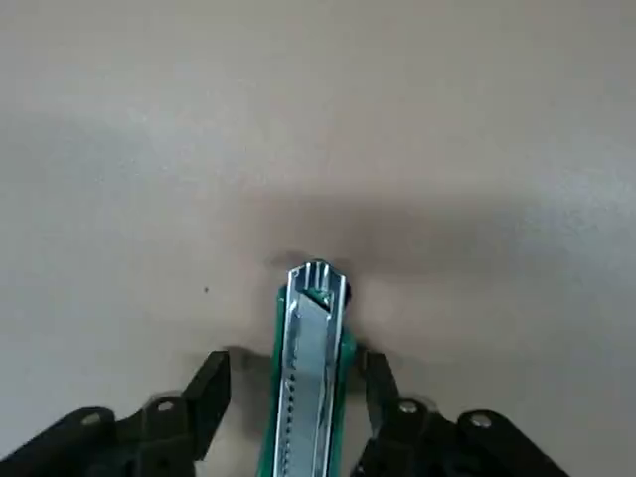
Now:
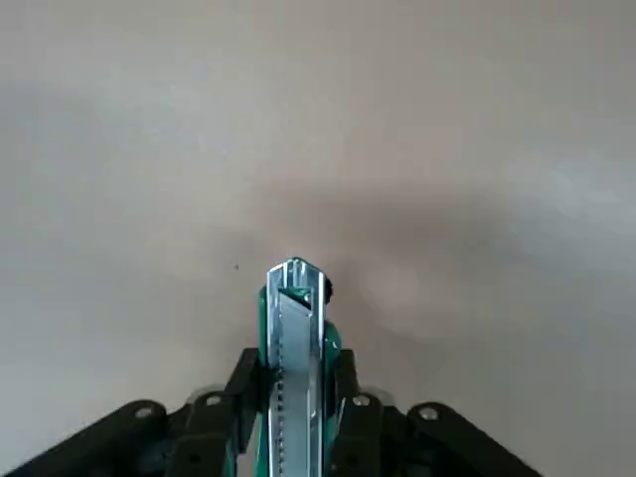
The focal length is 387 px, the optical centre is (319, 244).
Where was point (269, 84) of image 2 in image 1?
[233, 60]
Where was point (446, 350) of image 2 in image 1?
[482, 383]
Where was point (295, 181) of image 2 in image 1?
[274, 179]
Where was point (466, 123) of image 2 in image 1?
[487, 90]
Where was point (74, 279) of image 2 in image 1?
[6, 321]
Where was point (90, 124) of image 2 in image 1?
[15, 126]
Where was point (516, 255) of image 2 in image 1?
[564, 256]
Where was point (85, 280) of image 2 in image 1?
[21, 321]
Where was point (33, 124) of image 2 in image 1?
out of view
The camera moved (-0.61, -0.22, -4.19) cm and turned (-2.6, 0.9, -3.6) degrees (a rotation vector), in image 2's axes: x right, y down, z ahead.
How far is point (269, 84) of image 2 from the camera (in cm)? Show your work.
Same point in image 1: (233, 60)
Lens distortion: small
With the camera's turn undone = (233, 60) rotated by (2.6, -0.9, 3.6) degrees = (237, 32)
Shift in y = 32 - 84 = -52 px
Pixels from centre = 32 - 244 = -212 px
Depth = (focal length · move down - pixels from centre · move ahead) / shift = (387 · (-0.22) - (-212) · (-4.19)) / (-52) = (-85.14 - 888.28) / (-52) = -973.42 / (-52) = 18.7 cm
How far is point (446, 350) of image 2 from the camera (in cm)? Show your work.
Same point in image 1: (482, 383)
Lens distortion: small
With the camera's turn undone = (482, 383) rotated by (2.6, -0.9, 3.6) degrees = (464, 372)
Shift in y = 372 - 350 = 22 px
Pixels from centre = 372 - 244 = 128 px
Depth = (focal length · move down - pixels from centre · move ahead) / shift = (387 · (-0.22) - 128 · (-4.19)) / 22 = (-85.14 - (-536.32)) / 22 = 451.18 / 22 = 20.5 cm
